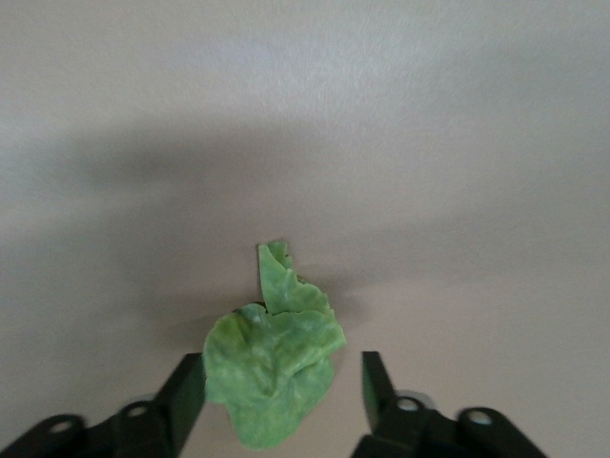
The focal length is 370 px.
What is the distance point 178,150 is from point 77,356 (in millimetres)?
148

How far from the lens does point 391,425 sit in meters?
0.101

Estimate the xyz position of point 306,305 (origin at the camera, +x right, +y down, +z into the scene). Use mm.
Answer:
(-1, 46, 225)

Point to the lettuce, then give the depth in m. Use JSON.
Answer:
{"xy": [273, 366], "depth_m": 0.220}

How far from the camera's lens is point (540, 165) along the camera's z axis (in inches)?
8.84

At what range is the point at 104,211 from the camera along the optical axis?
0.206 metres

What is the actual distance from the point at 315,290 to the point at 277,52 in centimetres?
13.5

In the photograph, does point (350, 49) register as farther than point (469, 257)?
No

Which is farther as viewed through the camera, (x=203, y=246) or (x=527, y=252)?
(x=527, y=252)

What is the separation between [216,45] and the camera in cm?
18.7

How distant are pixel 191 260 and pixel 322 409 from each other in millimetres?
144

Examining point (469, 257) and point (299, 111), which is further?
point (469, 257)

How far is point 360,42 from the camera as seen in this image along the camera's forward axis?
19.3cm

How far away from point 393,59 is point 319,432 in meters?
0.254

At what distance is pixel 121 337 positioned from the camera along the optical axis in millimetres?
230

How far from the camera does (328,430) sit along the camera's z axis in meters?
0.270

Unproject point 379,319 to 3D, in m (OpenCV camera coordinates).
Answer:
(0.048, 0.059, 0.246)

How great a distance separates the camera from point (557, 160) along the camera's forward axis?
22.5cm
